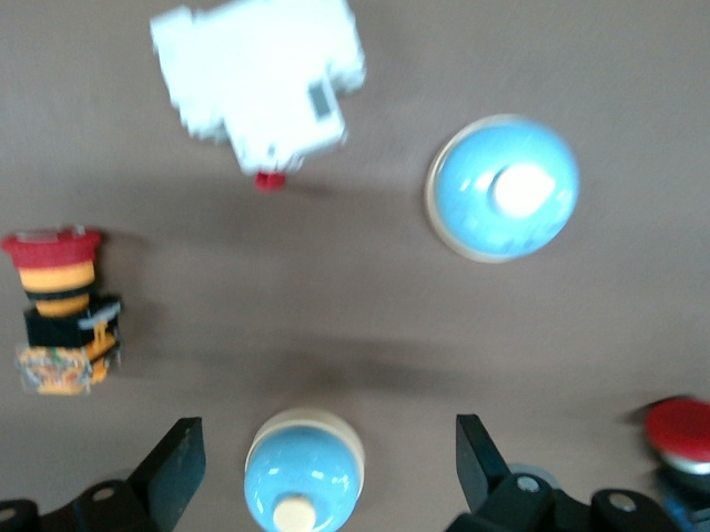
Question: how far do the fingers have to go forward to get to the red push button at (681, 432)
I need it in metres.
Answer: 0.033

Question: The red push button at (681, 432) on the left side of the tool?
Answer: no

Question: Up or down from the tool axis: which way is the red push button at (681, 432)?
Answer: down

